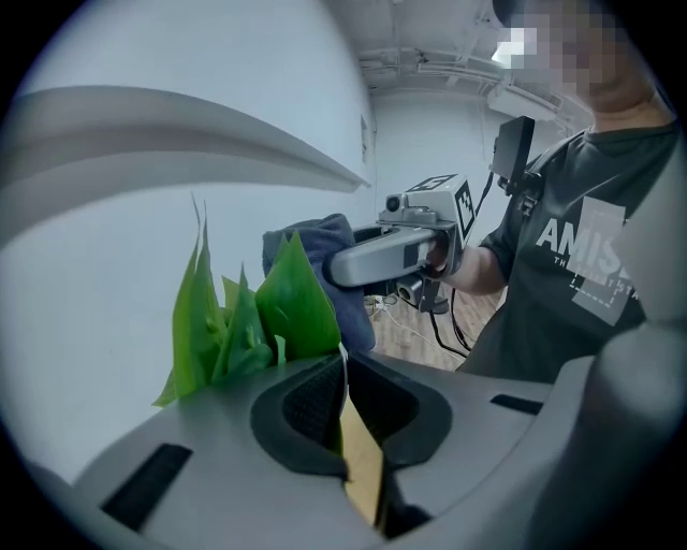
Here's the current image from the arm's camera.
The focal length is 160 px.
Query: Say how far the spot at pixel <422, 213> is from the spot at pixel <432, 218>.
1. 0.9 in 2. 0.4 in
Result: 2.
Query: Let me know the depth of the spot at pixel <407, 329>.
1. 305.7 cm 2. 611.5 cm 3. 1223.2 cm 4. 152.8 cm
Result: 4.
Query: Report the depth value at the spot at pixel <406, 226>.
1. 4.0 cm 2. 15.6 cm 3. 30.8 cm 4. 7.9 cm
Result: 2.
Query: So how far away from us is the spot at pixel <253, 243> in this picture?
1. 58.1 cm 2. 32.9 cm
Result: 1.
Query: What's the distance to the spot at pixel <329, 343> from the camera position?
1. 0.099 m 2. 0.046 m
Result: 1.
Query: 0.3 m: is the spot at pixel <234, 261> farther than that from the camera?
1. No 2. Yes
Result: 2.
